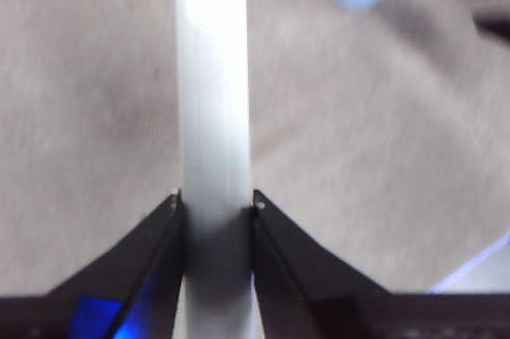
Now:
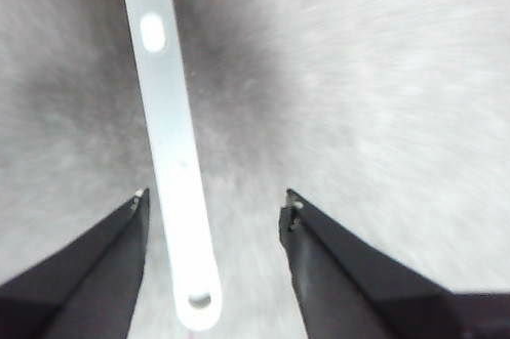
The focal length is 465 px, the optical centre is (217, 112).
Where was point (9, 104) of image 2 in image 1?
[72, 99]
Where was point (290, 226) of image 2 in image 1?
on the gripper
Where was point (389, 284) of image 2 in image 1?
on the gripper
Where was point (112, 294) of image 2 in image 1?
on the gripper
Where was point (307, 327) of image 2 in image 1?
on the gripper
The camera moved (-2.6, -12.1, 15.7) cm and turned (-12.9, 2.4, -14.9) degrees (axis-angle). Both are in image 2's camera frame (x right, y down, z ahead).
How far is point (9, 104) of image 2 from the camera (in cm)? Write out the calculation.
Same point in image 1: (72, 99)
Lens distortion: small
Corrected for the turn = (72, 99) rotated by (12.9, -2.4, 14.9) degrees = (67, -50)
Disparity in y = -50 - 104 = -154 px
Pixels from centre = -50 - 112 = -162 px
Depth = (focal length * move down - pixels from centre * move ahead) / disparity = (465 * (-12.1) - (-162) * 15.7) / (-154) = (-5626.5 - (-2543.4)) / (-154) = -3083.1 / (-154) = 20.0 cm
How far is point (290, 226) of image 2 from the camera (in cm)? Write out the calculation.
Same point in image 1: it moves with the camera, so can't triangulate
Estimated depth ~ 12.0 cm
